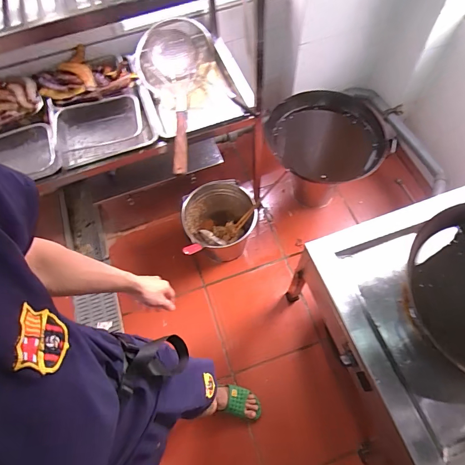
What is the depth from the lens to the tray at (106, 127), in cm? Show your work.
Edges: (56, 147), (148, 120)
Physical size across the line of sight ≈ 33.8 cm
Apparent size = √((148 - 56)² + (147 - 120)²) = 96 px
Focal length ≈ 340 px
Distance = focal length × physical size / apparent size = 340 × 33.8 / 96 = 119.7 cm
